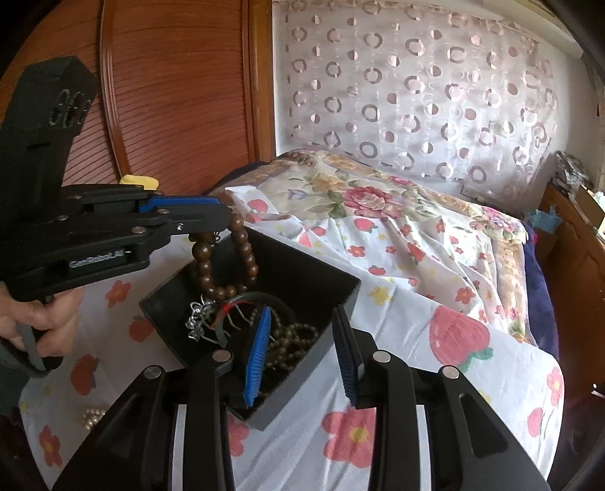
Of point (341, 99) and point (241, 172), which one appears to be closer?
point (241, 172)

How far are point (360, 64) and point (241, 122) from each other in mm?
1106

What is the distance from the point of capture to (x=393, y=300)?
22.1 cm

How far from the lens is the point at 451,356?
16.7 centimetres

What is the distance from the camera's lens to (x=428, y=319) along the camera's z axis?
0.200 metres

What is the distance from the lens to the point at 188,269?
183mm

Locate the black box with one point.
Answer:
(338, 299)

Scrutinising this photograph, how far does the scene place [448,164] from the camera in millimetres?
1431

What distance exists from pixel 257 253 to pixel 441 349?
0.199 m

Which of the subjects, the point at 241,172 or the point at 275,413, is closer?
the point at 275,413

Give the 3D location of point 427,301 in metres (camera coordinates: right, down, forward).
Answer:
(0.132, 0.049, 0.216)

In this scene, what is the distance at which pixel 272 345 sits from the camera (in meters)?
0.176

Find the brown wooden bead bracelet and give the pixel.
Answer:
(223, 260)

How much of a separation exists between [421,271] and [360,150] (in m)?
1.490

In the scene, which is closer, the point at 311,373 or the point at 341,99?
the point at 311,373

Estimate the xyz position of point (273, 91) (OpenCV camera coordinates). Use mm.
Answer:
(-251, -1491, 1741)

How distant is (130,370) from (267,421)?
142mm

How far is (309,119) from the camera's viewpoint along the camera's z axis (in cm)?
178.8

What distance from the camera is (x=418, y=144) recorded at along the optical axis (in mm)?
1474
